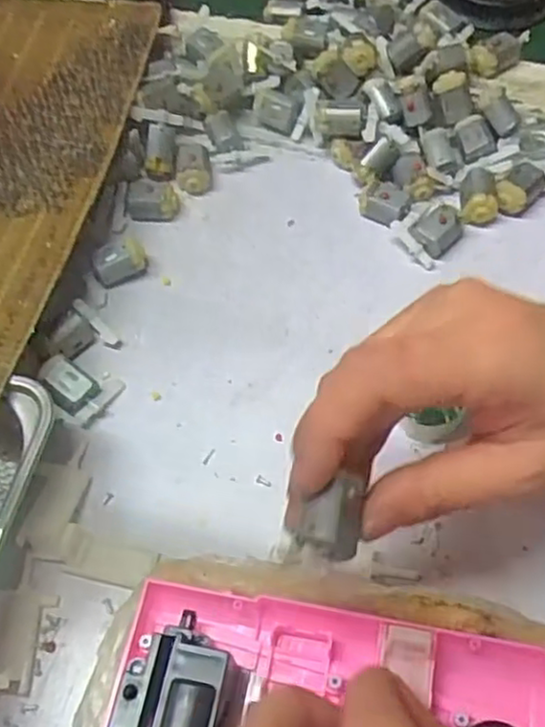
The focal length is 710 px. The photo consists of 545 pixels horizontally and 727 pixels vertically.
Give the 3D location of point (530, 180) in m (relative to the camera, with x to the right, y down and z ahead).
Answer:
(0.141, -0.100, 0.396)

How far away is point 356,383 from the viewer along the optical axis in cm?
20.1

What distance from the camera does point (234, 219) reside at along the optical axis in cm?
41.3

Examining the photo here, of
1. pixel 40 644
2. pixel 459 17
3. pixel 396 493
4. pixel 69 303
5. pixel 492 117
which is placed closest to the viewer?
pixel 396 493

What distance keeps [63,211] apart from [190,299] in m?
0.077

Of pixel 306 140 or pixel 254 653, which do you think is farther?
pixel 306 140

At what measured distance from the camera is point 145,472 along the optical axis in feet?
1.101

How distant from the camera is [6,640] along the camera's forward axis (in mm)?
293

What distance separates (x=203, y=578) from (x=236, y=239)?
0.666 ft

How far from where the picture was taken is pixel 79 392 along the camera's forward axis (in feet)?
1.125

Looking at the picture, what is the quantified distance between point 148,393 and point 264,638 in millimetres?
142

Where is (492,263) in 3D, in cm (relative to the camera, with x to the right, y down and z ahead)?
(11.9, -5.4, 38.8)

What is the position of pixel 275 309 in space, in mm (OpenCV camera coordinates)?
(1, -28, 379)

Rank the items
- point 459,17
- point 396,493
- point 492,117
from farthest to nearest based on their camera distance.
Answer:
point 459,17, point 492,117, point 396,493

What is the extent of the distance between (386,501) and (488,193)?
0.231 meters

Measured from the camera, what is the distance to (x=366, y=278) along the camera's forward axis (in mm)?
390

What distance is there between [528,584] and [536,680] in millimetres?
62

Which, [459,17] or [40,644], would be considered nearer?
[40,644]

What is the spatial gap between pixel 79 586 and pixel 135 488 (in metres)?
0.050

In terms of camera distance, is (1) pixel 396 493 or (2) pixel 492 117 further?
(2) pixel 492 117

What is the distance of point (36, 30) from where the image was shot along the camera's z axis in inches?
17.56

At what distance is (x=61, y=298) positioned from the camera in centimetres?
37.2

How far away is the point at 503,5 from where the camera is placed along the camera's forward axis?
19.01 inches
